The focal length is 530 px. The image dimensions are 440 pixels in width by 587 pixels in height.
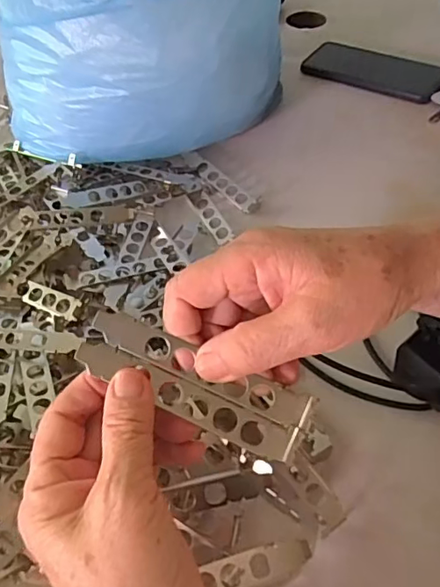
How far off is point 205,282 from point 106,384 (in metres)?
0.076

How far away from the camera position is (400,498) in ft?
1.215

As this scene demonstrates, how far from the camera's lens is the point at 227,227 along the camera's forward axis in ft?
1.647

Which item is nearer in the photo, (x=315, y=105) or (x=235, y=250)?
(x=235, y=250)

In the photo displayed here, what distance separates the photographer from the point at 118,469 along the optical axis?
9.49 inches

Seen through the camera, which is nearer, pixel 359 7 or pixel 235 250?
pixel 235 250

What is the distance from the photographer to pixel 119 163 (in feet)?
1.780

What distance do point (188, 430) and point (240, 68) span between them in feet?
1.172

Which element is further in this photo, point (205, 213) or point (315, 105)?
point (315, 105)

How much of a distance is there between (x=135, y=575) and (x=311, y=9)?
0.804m

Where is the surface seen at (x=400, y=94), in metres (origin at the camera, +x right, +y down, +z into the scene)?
(0.210, -0.239, 0.640)

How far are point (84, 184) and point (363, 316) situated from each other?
0.342m

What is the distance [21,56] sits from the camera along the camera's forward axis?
0.470m

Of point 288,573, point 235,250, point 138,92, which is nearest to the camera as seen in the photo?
point 235,250

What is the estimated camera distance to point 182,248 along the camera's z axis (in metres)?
0.479

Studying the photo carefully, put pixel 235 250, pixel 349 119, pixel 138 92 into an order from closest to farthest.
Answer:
pixel 235 250, pixel 138 92, pixel 349 119

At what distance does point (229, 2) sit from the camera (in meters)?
0.423

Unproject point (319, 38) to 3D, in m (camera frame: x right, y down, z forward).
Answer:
(0.136, -0.356, 0.722)

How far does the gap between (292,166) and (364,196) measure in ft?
0.266

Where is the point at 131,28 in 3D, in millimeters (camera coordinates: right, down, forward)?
(-72, -218, 406)

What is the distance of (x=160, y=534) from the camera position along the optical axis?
0.234 metres

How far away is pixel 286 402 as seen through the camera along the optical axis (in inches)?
11.55

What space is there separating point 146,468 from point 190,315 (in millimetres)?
78
